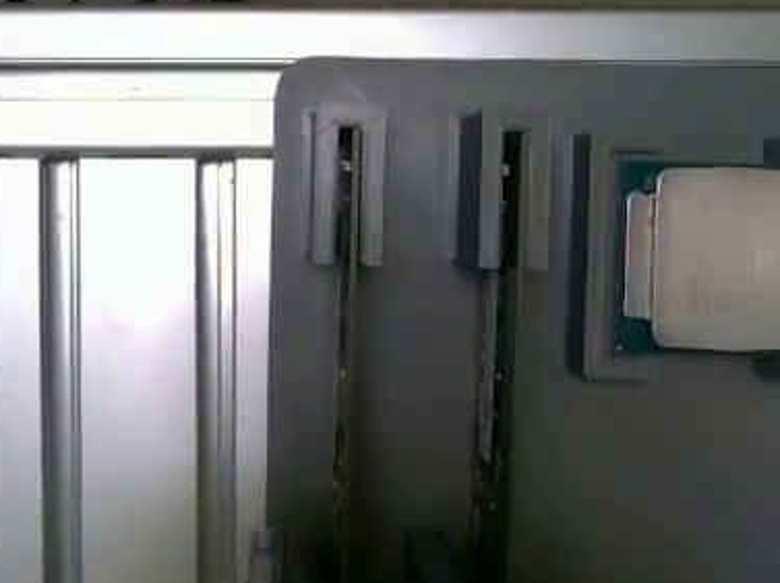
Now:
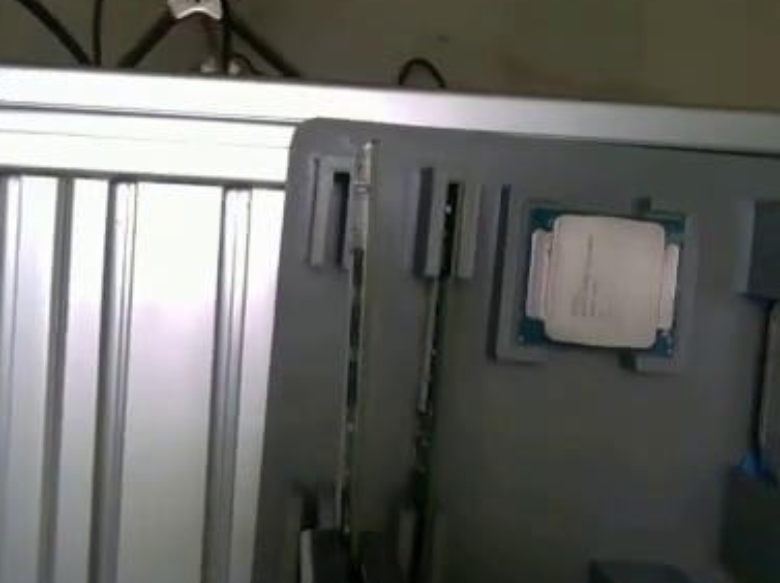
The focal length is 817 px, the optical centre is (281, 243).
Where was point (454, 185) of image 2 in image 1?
[513, 135]
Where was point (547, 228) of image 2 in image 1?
[646, 189]
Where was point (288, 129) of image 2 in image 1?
[273, 74]
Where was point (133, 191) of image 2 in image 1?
[74, 171]
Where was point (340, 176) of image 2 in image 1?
[346, 135]
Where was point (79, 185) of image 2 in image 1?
[0, 167]
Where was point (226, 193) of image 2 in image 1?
[202, 167]
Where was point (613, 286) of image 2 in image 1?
[748, 265]
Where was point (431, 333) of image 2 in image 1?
[491, 346]
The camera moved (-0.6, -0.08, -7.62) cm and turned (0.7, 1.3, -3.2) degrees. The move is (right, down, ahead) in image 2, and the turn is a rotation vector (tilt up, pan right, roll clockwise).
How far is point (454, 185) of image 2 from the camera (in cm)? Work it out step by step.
Same point in image 1: (513, 135)
Lens distortion: small
Corrected for the turn = (513, 135) rotated by (-0.7, -1.3, 3.2) degrees = (498, 158)
Shift in x = 498 - 454 = 44 px
Pixels from centre = 498 - 281 = 217 px
Depth = (focal length * move right - pixels from centre * move ahead) / shift = (817 * (-0.6) - 217 * (-7.62)) / 44 = (-490.2 - (-1653.54)) / 44 = 1163.34 / 44 = 26.4 cm
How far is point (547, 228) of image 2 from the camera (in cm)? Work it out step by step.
Same point in image 1: (646, 189)
Lens distortion: small
Corrected for the turn = (646, 189) rotated by (-0.7, -1.3, 3.2) degrees = (626, 219)
Shift in x = 626 - 547 = 79 px
Pixels from centre = 626 - 281 = 345 px
Depth = (focal length * move right - pixels from centre * move ahead) / shift = (817 * (-0.6) - 345 * (-7.62)) / 79 = (-490.2 - (-2628.9)) / 79 = 2138.7 / 79 = 27.1 cm
